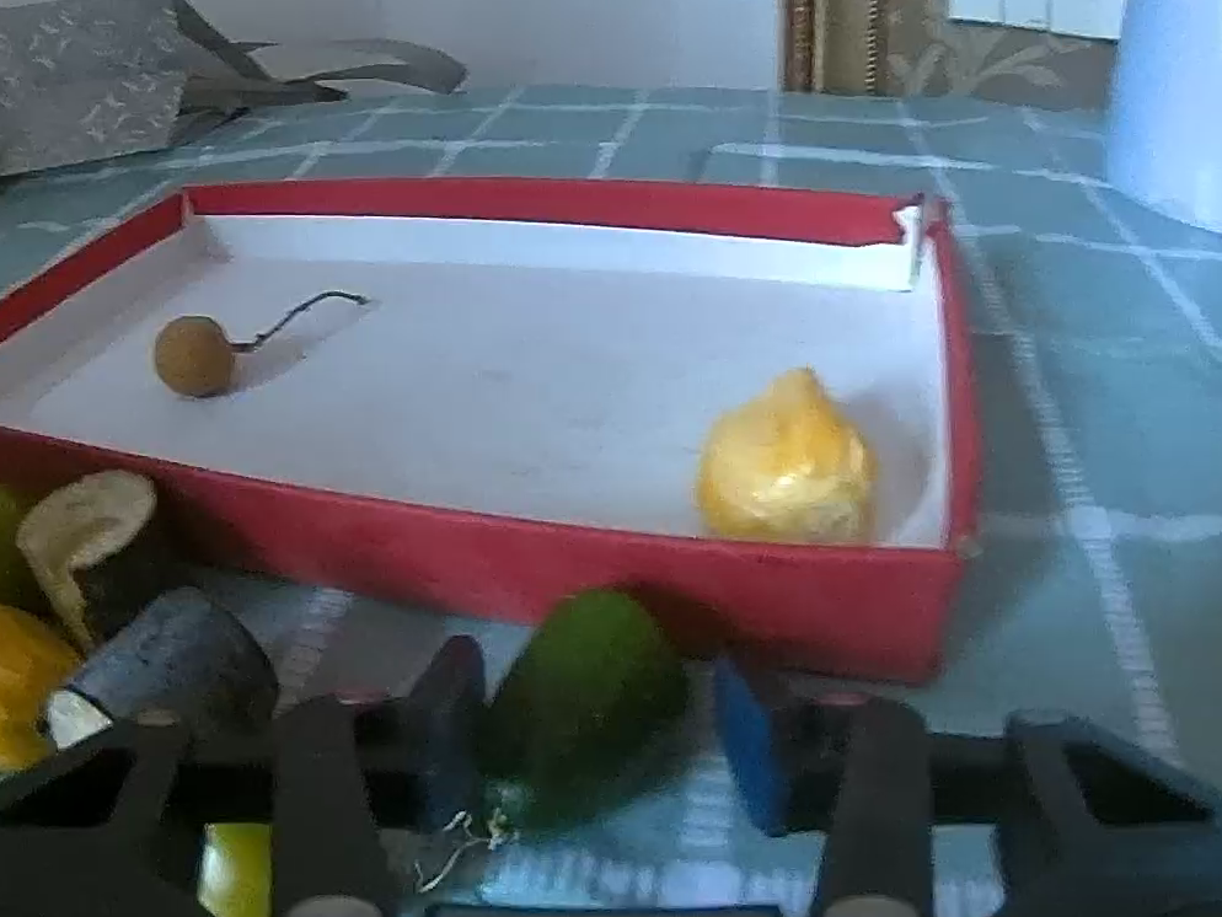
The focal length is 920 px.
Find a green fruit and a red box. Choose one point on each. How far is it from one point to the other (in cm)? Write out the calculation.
Green fruit: at (591, 695), depth ≈ 12.9 cm
Red box: at (851, 611), depth ≈ 16.6 cm
Offset across the image ≈ 4.9 cm
Depth offset = 16.6 - 12.9 = 3.7 cm
Straight-line distance = √(offset across the image² + depth offset²) = √(4.9² + 3.7²) = 6.1 cm
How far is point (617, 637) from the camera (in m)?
0.14
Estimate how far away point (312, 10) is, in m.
0.80
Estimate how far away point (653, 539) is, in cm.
16.7
